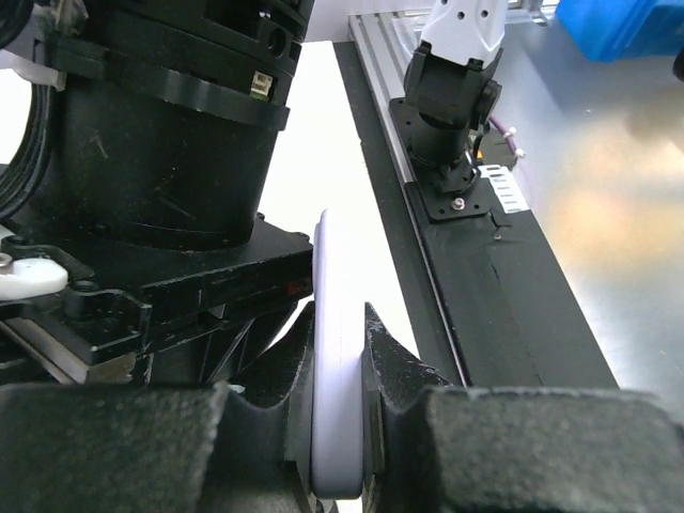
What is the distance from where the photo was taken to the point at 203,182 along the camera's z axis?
0.099 metres

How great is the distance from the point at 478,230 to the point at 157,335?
1.324ft

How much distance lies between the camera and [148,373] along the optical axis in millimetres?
107

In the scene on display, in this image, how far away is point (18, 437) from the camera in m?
0.032

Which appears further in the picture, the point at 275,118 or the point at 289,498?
the point at 275,118

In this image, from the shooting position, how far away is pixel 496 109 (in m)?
0.557

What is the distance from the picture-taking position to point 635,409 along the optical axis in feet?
0.108

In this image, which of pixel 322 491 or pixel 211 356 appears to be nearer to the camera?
pixel 322 491

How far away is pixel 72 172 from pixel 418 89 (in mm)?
366

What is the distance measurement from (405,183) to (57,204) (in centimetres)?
41.7

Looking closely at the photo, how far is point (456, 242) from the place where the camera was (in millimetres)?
443

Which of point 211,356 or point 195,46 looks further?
point 211,356

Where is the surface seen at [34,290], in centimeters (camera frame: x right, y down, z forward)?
(-5.8, 0.5, 7.8)

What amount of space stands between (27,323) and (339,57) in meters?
0.622

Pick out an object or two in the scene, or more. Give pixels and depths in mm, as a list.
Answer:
- phone [340, 352]: 99 mm
- blue bin [621, 27]: 571 mm

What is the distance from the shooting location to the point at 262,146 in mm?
107

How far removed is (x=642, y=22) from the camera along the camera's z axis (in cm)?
56.9

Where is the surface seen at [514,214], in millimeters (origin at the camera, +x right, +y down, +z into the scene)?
(189, -54, 465)
